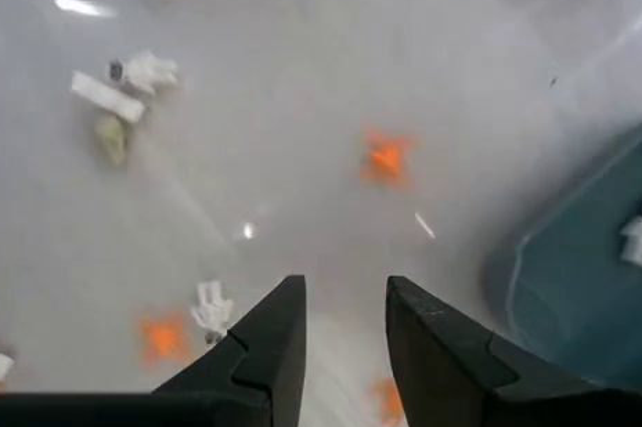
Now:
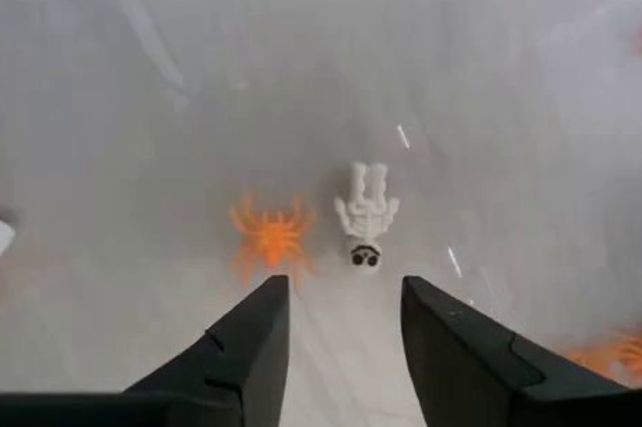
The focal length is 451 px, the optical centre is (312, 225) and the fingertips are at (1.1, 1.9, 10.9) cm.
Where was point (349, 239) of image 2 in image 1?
[204, 330]
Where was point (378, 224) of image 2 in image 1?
[219, 316]
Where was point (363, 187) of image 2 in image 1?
[204, 297]
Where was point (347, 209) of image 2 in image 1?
[198, 312]
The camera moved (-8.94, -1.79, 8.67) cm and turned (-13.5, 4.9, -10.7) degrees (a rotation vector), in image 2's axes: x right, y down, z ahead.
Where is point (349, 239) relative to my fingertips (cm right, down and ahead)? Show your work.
In image 1: (204, 330)
Lens distortion: small
With the camera's turn undone = (204, 330) rotated by (13.5, -4.9, 10.7) degrees = (157, 198)
Shift in x = 157 − 349 = -192 px
Pixels from centre = 157 − 312 = -155 px
Depth = (focal length × move right − pixels from centre × move ahead) / shift = (451 × (-8.94) − (-155) × 8.67) / (-192) = (-4031.94 − (-1343.85)) / (-192) = -2688.09 / (-192) = 14.0 cm
Right of the camera = (x − centre x) × depth / focal length = (349 − 312) × 14.0 / 451 = 1.1 cm
Down from the camera = (y − centre y) × depth / focal length = (239 − 225) × 14.0 / 451 = 0.4 cm
Offset = (right, down, depth) − fingertips = (1.1, 0.4, 14.0) − (1.1, 1.9, 10.9) = (0.0, -1.5, 3.1) cm
Is that point where the fingertips would close? no
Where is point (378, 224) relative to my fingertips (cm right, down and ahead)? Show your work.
In image 1: (219, 316)
Lens distortion: small
With the camera's turn undone = (219, 316) rotated by (13.5, -4.9, 10.7) degrees = (174, 187)
Shift in x = 174 − 378 = -204 px
Pixels from centre = 174 − 312 = -138 px
Depth = (focal length × move right − pixels from centre × move ahead) / shift = (451 × (-8.94) − (-138) × 8.67) / (-204) = (-4031.94 − (-1196.46)) / (-204) = -2835.48 / (-204) = 13.9 cm
Right of the camera = (x − centre x) × depth / focal length = (378 − 312) × 13.9 / 451 = 2.0 cm
Down from the camera = (y − centre y) × depth / focal length = (224 − 225) × 13.9 / 451 = 0.0 cm
Offset = (right, down, depth) − fingertips = (2.0, 0.0, 13.9) − (1.1, 1.9, 10.9) = (0.9, -1.9, 3.0) cm
Is that point where the fingertips would close? no
